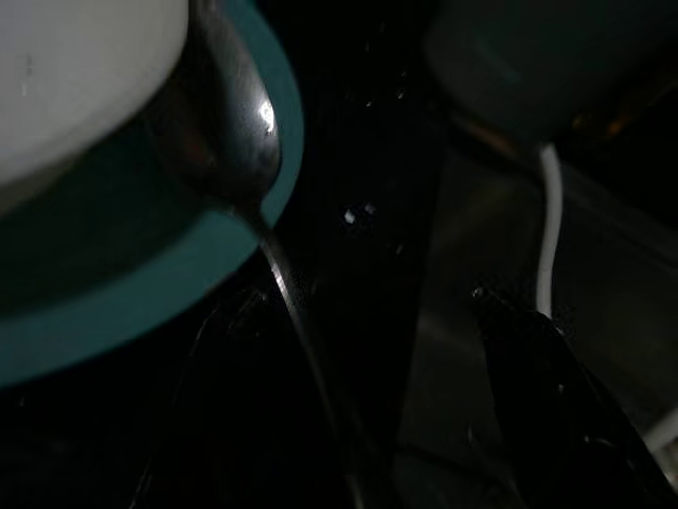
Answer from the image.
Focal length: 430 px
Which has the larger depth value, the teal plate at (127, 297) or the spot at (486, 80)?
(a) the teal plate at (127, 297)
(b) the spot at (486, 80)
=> (b) the spot at (486, 80)
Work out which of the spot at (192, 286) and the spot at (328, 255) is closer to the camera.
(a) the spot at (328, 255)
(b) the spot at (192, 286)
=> (b) the spot at (192, 286)
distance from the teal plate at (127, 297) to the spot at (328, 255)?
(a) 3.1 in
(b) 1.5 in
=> (a) 3.1 in
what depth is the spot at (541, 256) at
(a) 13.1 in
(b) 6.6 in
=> (a) 13.1 in
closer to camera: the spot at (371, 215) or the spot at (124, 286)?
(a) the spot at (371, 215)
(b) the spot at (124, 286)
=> (b) the spot at (124, 286)
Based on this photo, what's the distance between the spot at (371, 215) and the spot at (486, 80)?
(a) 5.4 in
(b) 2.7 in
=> (a) 5.4 in
